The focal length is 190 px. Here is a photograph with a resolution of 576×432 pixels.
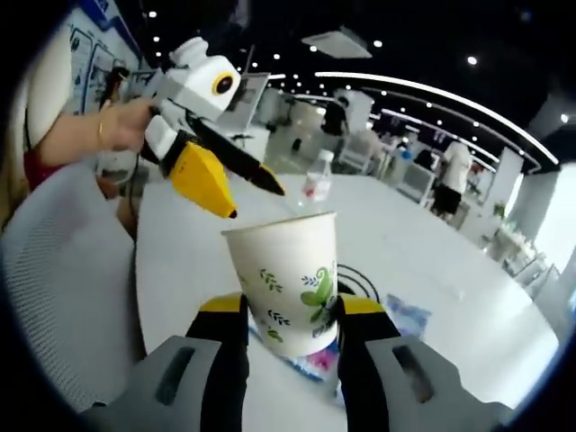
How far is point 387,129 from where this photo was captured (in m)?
2.948

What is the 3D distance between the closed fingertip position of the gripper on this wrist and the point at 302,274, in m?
0.056

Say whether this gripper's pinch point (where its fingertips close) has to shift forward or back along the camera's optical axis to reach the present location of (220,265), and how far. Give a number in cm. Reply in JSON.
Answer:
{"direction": "forward", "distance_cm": 16.5}

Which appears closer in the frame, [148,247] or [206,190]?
[206,190]

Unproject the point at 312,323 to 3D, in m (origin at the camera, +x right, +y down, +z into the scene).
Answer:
(0.011, 0.057, 0.086)

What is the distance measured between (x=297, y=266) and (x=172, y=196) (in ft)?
1.566

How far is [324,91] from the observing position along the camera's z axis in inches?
162.37

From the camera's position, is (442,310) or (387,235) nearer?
(442,310)

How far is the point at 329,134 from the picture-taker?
3.345 meters

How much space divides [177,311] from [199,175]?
20.7 centimetres

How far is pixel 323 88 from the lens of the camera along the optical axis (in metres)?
4.108

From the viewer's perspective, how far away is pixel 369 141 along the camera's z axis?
2.658 m

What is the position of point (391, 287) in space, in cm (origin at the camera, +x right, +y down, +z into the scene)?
(19.7, 14.8, 32.2)

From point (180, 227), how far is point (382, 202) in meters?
0.741

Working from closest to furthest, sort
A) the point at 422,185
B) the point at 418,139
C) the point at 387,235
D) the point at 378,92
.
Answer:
the point at 387,235, the point at 422,185, the point at 418,139, the point at 378,92

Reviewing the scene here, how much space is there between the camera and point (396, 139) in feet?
9.566

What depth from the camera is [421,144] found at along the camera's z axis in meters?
2.440

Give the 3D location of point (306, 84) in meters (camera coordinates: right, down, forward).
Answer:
(0.392, -3.401, 4.200)

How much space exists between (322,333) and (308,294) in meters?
0.032

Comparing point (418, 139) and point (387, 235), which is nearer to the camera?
point (387, 235)

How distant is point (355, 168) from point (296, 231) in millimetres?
3091

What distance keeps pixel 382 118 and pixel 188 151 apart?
3768 millimetres

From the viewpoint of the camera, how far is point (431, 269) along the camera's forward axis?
0.393 metres

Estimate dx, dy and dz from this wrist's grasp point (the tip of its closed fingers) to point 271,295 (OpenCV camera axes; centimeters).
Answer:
(-2.1, -1.8, -4.6)

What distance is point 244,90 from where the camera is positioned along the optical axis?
2.002 ft

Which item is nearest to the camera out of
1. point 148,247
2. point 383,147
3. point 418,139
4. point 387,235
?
point 148,247

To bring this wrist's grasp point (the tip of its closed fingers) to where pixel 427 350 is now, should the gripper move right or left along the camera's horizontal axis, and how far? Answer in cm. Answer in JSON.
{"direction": "right", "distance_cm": 4.0}
